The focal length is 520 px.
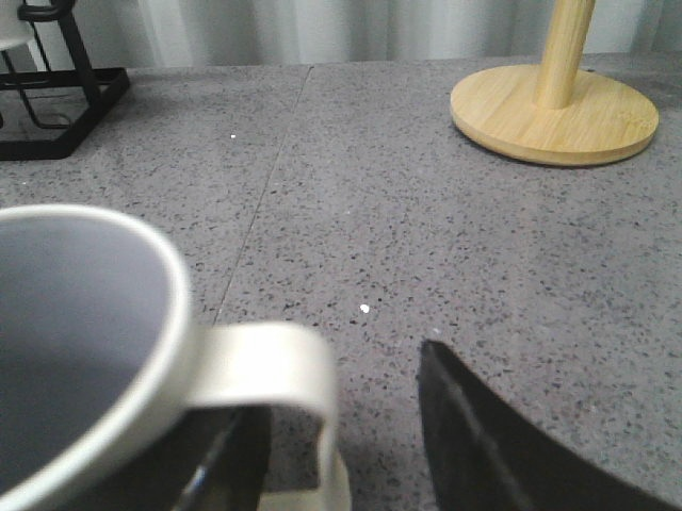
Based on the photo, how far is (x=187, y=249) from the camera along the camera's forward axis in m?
0.26

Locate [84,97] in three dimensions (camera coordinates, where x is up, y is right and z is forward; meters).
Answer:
(0.116, -0.201, 0.420)

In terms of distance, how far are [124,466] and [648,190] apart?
0.29 metres

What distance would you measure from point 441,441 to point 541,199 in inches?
8.48

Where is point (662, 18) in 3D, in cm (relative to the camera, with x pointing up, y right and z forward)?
(19.6, 28.2, 45.9)

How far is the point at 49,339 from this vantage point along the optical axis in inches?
4.83

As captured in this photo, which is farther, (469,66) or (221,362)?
(469,66)

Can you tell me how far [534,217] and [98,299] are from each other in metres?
0.22

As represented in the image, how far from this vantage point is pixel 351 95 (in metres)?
0.41

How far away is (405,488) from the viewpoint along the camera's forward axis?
0.16m

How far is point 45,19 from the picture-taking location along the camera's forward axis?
311mm

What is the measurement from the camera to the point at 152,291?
107 mm

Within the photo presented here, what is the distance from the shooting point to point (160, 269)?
0.343 ft

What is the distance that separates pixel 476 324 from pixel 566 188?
120mm

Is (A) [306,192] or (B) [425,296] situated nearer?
(B) [425,296]

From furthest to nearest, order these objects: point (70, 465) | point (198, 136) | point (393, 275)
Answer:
point (198, 136), point (393, 275), point (70, 465)

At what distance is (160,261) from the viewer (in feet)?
0.34

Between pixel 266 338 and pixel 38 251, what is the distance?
0.06 metres

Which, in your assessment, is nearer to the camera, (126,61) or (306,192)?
(306,192)

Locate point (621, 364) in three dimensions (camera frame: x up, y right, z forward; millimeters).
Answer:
(-44, 104, 193)

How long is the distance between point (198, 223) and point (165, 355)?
207 mm

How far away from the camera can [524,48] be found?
46.3cm

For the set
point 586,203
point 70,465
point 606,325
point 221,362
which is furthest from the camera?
point 586,203
